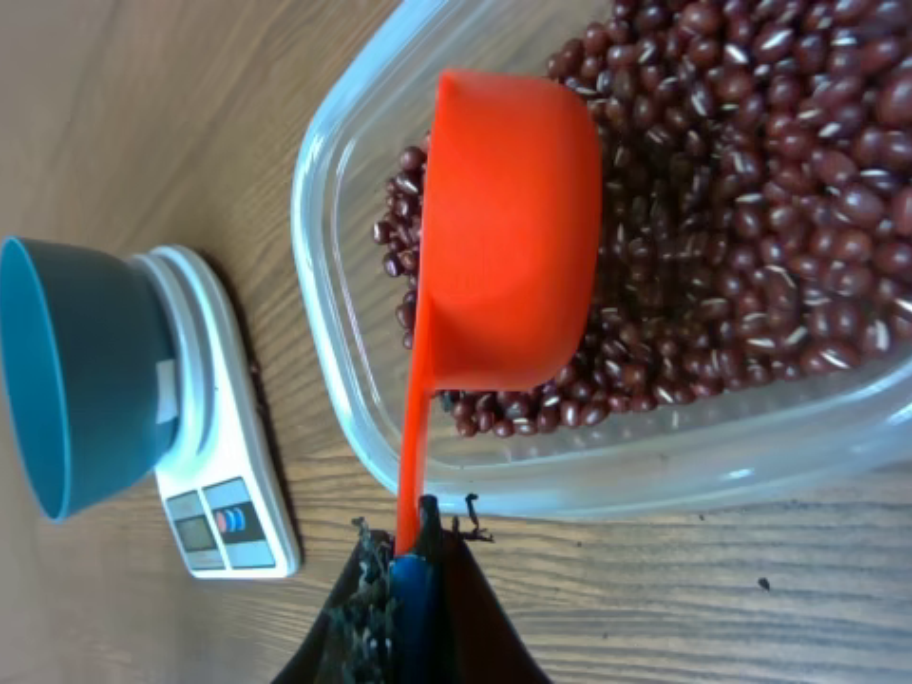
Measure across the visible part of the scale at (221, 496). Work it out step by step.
Real span: about 20.9 cm
Edges: (155, 250), (244, 576)
Span in the image = sqrt((244 - 155)^2 + (576 - 250)^2) = 338 px
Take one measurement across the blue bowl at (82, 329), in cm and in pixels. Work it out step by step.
Real span: about 14.0 cm
Edges: (66, 245), (112, 495)
Span in the image = sqrt((112 - 66)^2 + (495 - 245)^2) = 254 px
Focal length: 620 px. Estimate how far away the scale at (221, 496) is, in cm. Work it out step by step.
Distance = focal length * real span / span in the image = 620 * 20.9 / 338 = 38.3 cm
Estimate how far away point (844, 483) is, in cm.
15.2
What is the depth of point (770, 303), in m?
0.13
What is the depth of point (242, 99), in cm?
34.8
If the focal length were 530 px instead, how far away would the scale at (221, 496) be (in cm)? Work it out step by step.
Distance = focal length * real span / span in the image = 530 * 20.9 / 338 = 32.8 cm
